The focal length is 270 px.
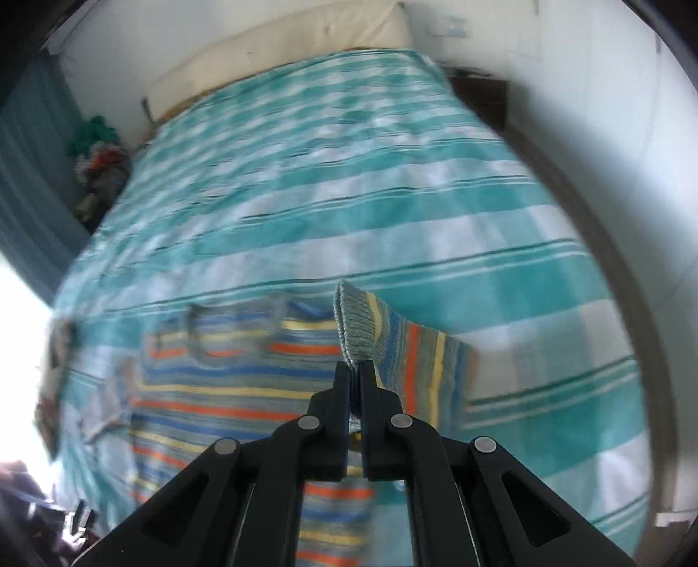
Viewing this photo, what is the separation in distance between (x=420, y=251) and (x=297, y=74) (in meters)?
1.181

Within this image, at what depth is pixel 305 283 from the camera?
366mm

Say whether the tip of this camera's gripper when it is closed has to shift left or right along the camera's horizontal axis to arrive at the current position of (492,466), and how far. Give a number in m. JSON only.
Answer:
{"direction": "right", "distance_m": 0.037}

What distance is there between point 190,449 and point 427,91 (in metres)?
1.181

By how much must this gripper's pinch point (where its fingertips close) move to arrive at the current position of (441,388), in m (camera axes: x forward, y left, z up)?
(0.119, -0.087, -0.050)

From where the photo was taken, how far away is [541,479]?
0.173 m

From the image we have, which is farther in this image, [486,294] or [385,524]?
[486,294]

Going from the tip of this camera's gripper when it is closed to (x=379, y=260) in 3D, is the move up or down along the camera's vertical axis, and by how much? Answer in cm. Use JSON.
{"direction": "up", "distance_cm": 9.2}

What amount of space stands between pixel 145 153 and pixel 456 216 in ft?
5.769

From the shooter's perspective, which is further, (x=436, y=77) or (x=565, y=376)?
(x=436, y=77)

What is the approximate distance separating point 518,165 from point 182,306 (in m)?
0.685

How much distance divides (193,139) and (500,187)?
4.347ft

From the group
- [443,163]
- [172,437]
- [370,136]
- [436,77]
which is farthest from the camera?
[436,77]

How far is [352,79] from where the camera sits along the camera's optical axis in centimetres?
83.9

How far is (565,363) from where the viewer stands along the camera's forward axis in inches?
8.62

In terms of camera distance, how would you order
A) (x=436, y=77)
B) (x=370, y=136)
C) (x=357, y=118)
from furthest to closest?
(x=436, y=77), (x=357, y=118), (x=370, y=136)

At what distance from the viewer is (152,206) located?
76.0 centimetres

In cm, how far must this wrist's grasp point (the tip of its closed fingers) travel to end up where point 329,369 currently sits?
17.1

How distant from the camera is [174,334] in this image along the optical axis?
376 millimetres

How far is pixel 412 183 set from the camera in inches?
17.29

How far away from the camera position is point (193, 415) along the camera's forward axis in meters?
0.295

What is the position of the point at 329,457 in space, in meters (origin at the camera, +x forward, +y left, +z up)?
(0.069, 0.007, -0.045)

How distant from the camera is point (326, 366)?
0.970 feet

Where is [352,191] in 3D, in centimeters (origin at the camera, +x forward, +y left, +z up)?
(46.8, 0.1, 20.2)

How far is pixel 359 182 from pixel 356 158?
108 mm

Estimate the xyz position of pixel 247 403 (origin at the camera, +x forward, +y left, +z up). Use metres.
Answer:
(0.292, 0.127, -0.123)

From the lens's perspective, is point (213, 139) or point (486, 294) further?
point (213, 139)
